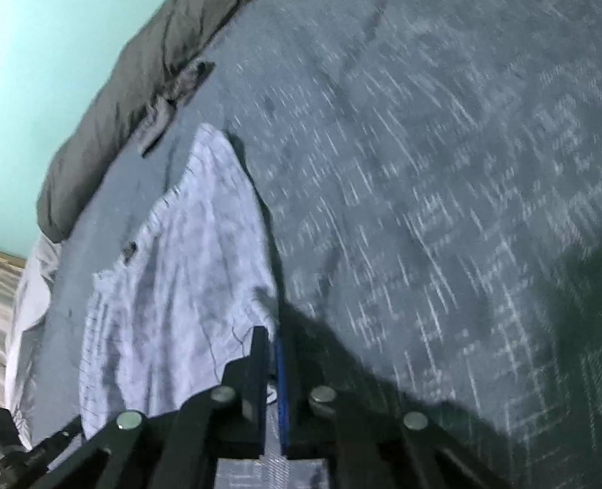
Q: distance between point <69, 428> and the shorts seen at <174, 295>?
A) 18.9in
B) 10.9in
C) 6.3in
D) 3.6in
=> B
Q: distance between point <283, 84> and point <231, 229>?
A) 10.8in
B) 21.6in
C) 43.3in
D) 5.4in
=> D
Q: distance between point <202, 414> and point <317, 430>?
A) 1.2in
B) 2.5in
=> A
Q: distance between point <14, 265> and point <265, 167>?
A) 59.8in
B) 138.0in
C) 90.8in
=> C
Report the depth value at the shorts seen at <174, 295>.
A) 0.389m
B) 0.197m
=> B
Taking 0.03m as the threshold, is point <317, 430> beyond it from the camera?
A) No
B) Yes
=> B
